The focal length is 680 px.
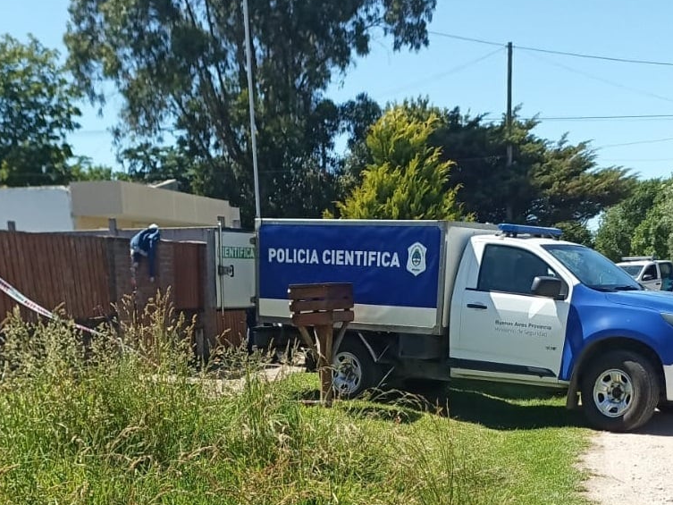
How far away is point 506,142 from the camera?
1229 inches

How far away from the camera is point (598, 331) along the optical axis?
7.17 metres

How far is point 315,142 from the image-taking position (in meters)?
32.6

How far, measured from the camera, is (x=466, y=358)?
8.01 m

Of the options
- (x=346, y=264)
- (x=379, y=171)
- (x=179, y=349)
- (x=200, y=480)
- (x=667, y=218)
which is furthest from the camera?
(x=667, y=218)

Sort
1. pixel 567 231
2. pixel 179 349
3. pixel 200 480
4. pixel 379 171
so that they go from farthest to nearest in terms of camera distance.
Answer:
pixel 567 231, pixel 379 171, pixel 179 349, pixel 200 480

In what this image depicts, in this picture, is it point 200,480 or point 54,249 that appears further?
point 54,249

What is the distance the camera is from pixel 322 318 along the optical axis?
7.46 meters

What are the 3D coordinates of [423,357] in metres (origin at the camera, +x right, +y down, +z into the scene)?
(1.06, 1.28, 8.33)

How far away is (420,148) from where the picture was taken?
21.3 m

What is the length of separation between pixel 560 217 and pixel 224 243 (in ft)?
74.3

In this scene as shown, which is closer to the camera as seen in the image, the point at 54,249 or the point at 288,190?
the point at 54,249

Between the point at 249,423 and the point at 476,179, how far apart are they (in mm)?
27862

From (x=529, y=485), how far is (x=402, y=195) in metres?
14.6

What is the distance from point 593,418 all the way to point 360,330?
2.99m

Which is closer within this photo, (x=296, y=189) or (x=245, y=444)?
(x=245, y=444)

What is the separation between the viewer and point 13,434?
4296mm

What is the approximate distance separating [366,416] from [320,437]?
59 centimetres

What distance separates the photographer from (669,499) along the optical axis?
201 inches

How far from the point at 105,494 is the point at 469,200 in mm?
28171

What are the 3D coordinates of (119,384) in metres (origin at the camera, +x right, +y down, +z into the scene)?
(-1.46, 0.89, 4.64)

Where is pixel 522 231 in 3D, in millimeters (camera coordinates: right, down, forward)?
(2357, -260, 8593)

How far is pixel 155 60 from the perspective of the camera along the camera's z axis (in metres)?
31.0
